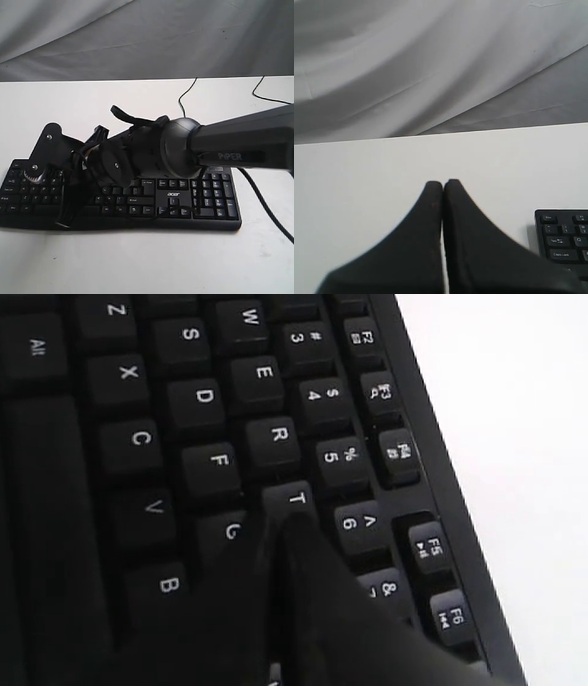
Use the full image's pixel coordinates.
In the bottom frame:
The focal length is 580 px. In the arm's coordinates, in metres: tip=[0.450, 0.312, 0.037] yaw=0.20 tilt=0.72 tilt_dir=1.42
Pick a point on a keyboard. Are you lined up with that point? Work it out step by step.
Keyboard: at (131, 376)
Spot straight below the gripper: (239, 589)
Gap right in the picture ≈ -0.032 m
Gap up in the picture ≈ 0.054 m
Picture right, in the arm's axes = (cos(yaw), sin(yaw)) = (cos(0.20), sin(0.20)) = (0.980, 0.199)
Picture up, in the arm's axes = (-sin(yaw), cos(yaw)) = (-0.199, 0.980)
Move = gap right * picture right + gap up * picture up = -0.032 * (0.980, 0.199) + 0.054 * (-0.199, 0.980) = (-0.042, 0.047) m
Goal = tip + move = (0.450, 0.312) + (-0.042, 0.047) = (0.408, 0.359) m
Distance to move = sqrt((-0.042)^2 + 0.047^2) = 0.063 m
Lined up (within 0.02 m)? 0.063 >= 0.02, so no
